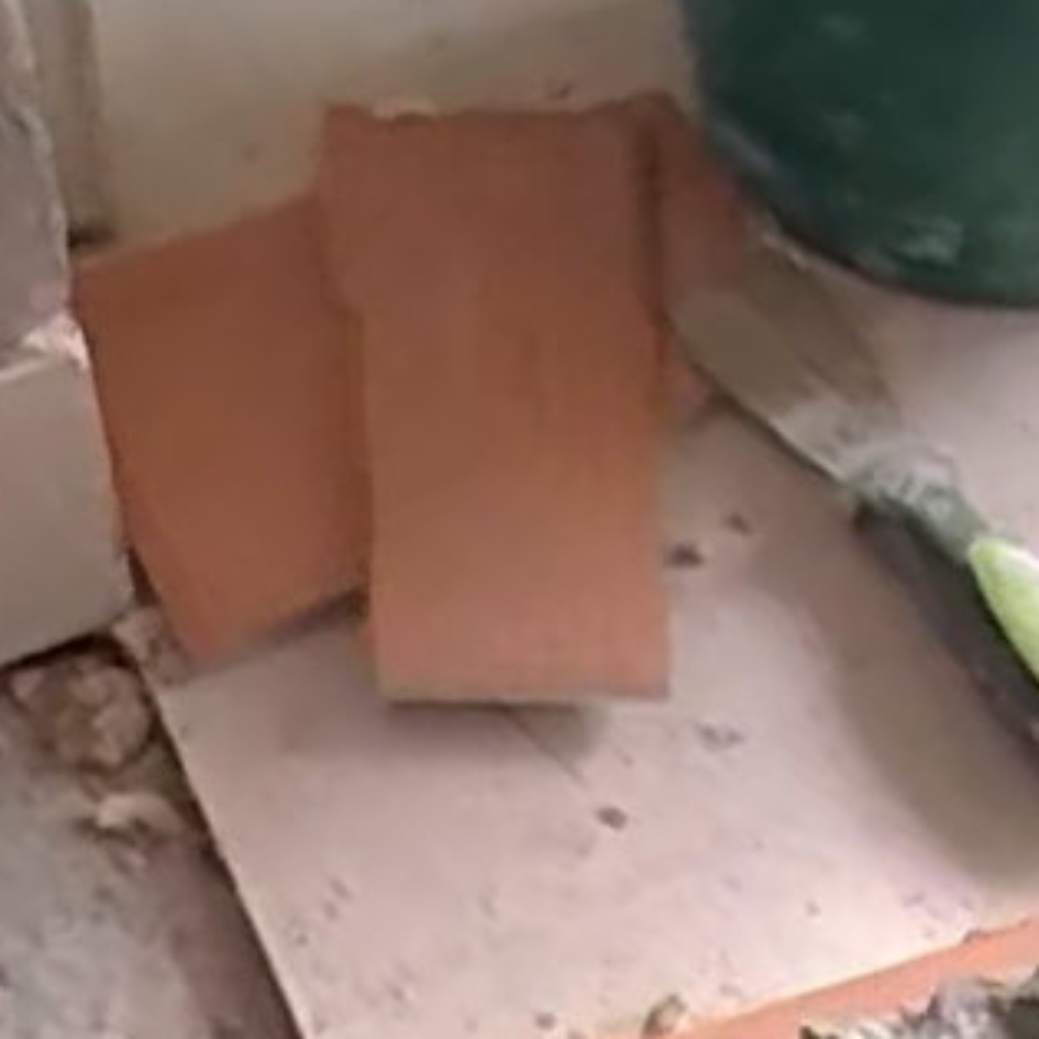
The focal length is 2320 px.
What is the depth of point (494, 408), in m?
0.598
